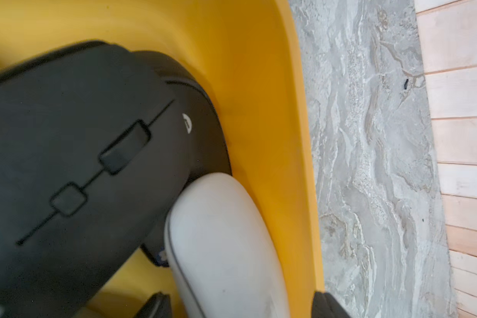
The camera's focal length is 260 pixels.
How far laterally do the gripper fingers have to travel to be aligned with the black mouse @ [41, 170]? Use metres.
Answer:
0.047 metres left, more or less.
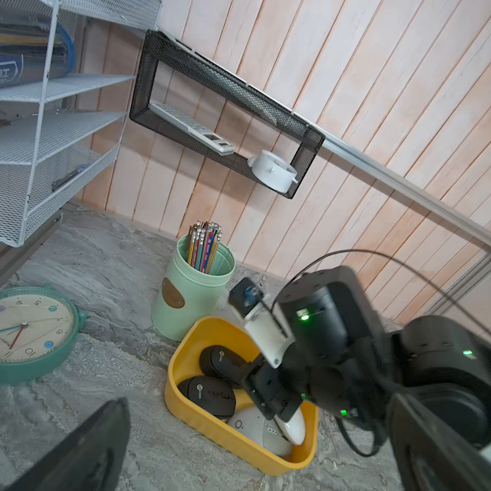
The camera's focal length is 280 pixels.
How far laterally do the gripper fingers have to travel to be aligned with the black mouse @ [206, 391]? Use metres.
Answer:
0.077 metres left, more or less.
